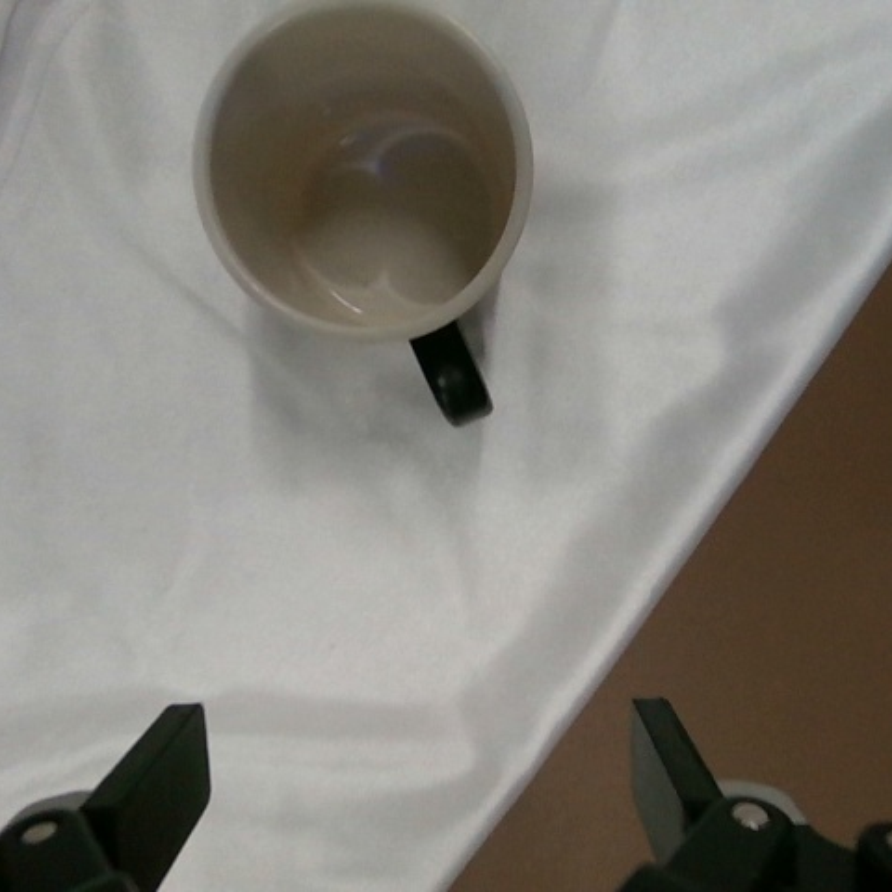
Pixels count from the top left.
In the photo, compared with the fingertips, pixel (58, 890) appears lower.
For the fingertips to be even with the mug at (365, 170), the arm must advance 13 cm.
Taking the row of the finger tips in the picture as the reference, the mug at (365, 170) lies above it.
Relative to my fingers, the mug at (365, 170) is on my left.
